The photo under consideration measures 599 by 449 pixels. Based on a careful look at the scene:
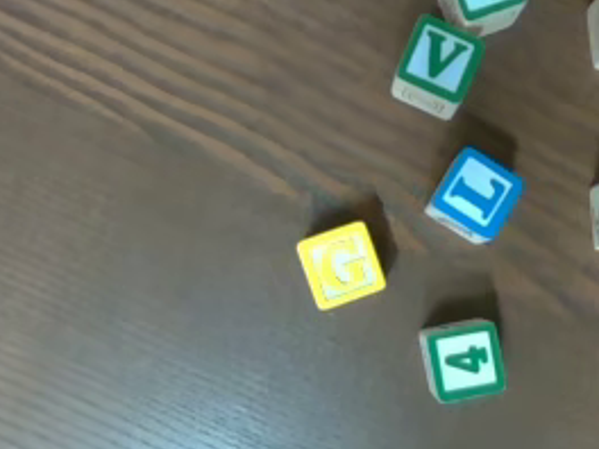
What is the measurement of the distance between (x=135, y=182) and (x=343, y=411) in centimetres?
13.9

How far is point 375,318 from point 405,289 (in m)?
0.019

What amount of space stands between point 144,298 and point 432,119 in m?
0.154

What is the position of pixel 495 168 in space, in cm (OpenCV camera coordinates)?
(8.4, -2.4, 30.8)

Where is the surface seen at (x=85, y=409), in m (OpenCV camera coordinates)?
(-0.094, 0.083, 0.341)

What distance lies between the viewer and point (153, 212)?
1.137 feet

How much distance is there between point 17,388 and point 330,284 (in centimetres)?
14.9

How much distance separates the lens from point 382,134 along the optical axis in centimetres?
34.3

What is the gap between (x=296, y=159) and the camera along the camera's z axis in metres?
0.345

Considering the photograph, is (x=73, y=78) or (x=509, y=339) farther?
(x=73, y=78)

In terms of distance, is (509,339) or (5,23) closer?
(509,339)

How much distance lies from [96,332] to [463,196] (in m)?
0.174

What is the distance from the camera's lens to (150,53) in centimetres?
35.3

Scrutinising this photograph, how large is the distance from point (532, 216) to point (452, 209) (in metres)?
0.052

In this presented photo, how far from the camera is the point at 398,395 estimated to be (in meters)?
0.333

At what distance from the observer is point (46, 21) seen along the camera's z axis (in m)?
0.357

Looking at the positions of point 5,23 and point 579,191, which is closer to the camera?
point 579,191

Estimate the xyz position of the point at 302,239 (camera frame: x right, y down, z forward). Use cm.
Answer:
(0.3, 0.7, 34.2)

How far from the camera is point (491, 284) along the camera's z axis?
33.4cm

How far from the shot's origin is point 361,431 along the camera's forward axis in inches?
13.08

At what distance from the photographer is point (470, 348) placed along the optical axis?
302 mm
